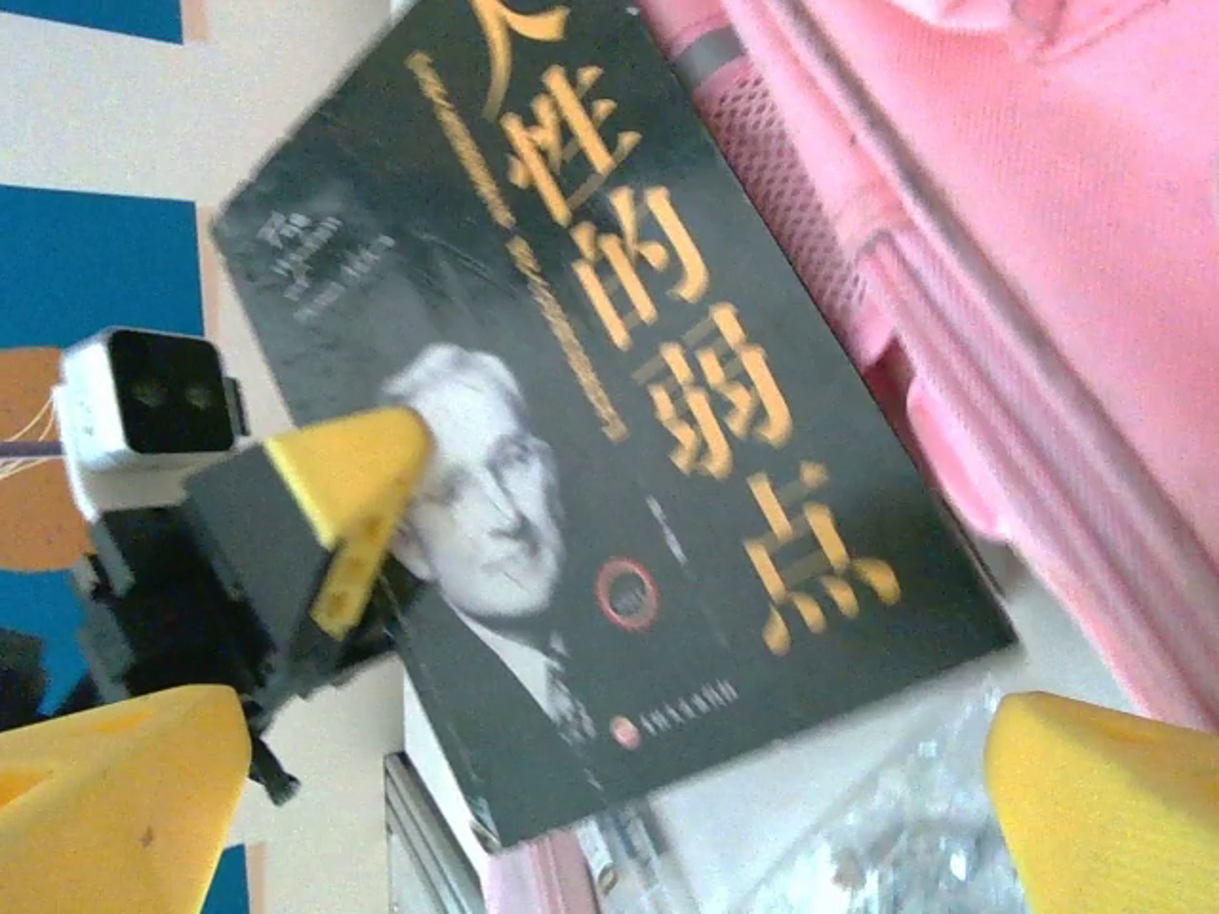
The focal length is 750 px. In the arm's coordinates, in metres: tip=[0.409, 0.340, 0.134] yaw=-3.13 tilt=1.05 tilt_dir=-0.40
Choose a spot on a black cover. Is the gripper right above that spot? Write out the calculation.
Black cover: at (391, 237)
Going straight down, the gripper lands at: (972, 622)
Gap right in the image ≈ -0.132 m
Gap up in the image ≈ 0.082 m
Image right, in the arm's axes = (cos(yaw), sin(yaw)) = (cos(-3.13), sin(-3.13)) = (-1.000, -0.012)
Image up, in the arm's axes = (-sin(yaw), cos(yaw)) = (0.012, -1.000)
Move = gap right × image right + gap up × image up = -0.132 × (-1.000, -0.012) + 0.082 × (0.012, -1.000) = (0.133, -0.080) m
Target = tip + move = (0.409, 0.340) + (0.133, -0.080) = (0.542, 0.260) m
Length of the move = √(0.133² + (-0.080)²) = 0.155 m
Lined up (within 0.02 m)? 0.155 ≥ 0.02, so no
